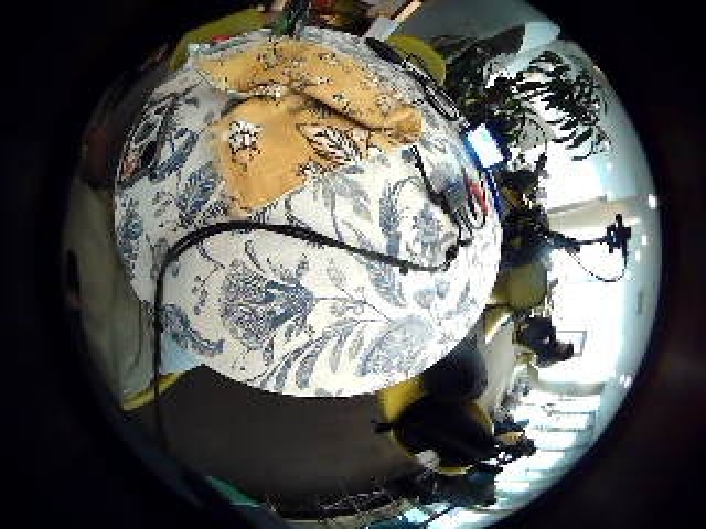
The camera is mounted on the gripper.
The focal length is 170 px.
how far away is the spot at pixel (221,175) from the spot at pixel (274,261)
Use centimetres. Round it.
About 10 cm apart.
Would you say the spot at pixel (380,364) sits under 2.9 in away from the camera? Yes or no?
No.
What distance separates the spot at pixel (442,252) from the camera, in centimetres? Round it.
25 cm.
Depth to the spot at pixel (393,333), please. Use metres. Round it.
Roughly 0.19 m from the viewpoint.
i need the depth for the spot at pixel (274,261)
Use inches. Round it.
6 in, roughly.
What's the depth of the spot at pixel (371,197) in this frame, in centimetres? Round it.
The camera is 20 cm from the spot at pixel (371,197).
